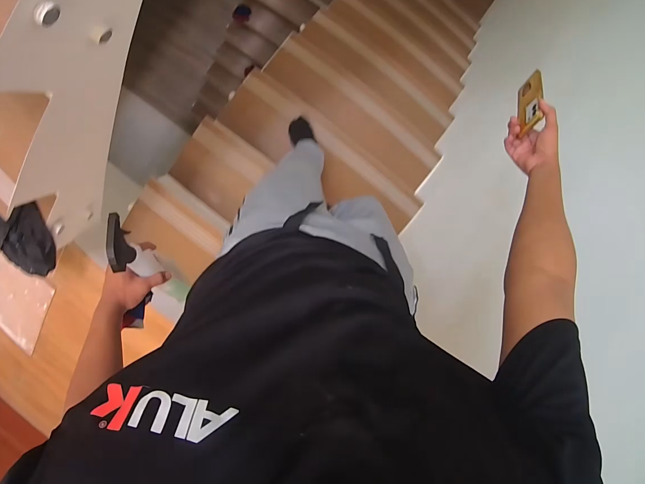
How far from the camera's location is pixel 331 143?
136.6cm

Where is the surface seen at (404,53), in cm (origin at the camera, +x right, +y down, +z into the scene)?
(50.1, -105.0, 173.3)

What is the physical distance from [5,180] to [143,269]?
1.130 feet

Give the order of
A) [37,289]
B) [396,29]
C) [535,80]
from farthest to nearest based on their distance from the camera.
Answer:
[396,29]
[37,289]
[535,80]

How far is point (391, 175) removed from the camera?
4.951 ft

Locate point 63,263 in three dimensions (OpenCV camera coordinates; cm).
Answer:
(-83.1, 8.8, 89.8)

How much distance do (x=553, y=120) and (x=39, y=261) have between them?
3.949 ft

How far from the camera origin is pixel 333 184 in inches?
53.35

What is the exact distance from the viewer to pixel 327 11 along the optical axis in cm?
155.6

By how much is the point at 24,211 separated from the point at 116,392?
768mm

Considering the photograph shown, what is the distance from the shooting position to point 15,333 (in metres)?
0.995

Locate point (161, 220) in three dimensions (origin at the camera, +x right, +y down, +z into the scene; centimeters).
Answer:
(-49.7, -6.3, 100.0)

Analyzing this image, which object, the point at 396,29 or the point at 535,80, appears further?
the point at 396,29

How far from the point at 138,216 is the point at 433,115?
4.946 feet

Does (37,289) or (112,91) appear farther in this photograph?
(37,289)

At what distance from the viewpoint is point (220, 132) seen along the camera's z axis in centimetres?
121.6

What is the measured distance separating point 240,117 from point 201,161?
0.259 metres

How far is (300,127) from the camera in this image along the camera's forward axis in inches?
51.10

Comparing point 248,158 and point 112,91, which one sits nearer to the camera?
point 112,91

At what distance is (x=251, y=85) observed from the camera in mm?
1272

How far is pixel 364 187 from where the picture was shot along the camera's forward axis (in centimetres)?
143.1

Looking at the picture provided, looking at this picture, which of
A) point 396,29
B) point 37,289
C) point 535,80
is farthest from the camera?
point 396,29

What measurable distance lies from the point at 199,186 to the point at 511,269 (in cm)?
104.3
